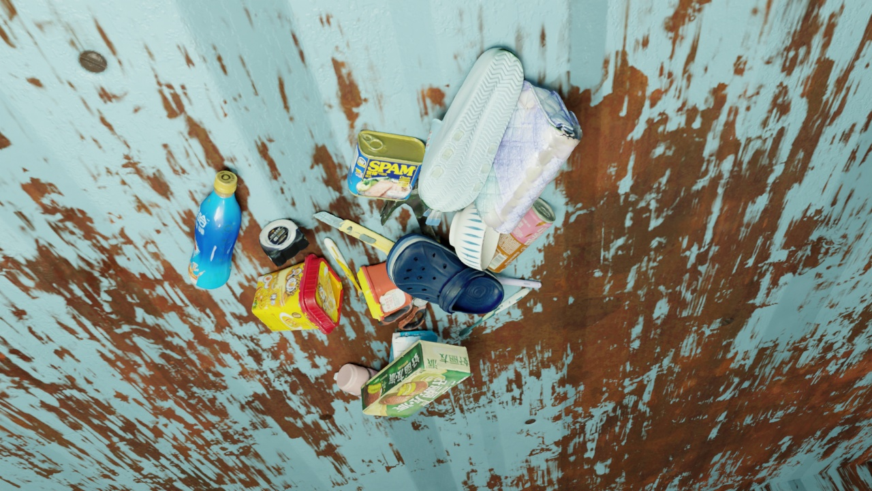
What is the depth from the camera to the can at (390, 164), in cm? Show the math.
Edge pixels: (351, 164), (421, 164)
Real size across the line of sight ≈ 10.3 cm
Size in the image = 421 − 351 = 70 px
Focal length ≈ 630 px
Depth = focal length × real size / size in the image = 630 × 10.3 / 70 = 92.7 cm
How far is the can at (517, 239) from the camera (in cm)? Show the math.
Edge pixels: (487, 267), (550, 206)
Real size across the line of sight ≈ 15.2 cm
Size in the image = √((550 − 487)² + (267 − 206)²) = 88 px
Depth = focal length × real size / size in the image = 630 × 15.2 / 88 = 108.8 cm
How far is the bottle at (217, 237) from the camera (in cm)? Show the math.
Edge pixels: (226, 170), (206, 289)
Real size across the line of sight ≈ 18.3 cm
Size in the image = √((226 − 206)² + (289 − 170)²) = 121 px
Depth = focal length × real size / size in the image = 630 × 18.3 / 121 = 95.3 cm
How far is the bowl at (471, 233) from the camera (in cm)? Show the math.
Edge pixels: (454, 215), (492, 259)
Real size across the line of sight ≈ 9.5 cm
Size in the image = √((492 − 454)² + (259 − 215)²) = 58 px
Depth = focal length × real size / size in the image = 630 × 9.5 / 58 = 103.2 cm
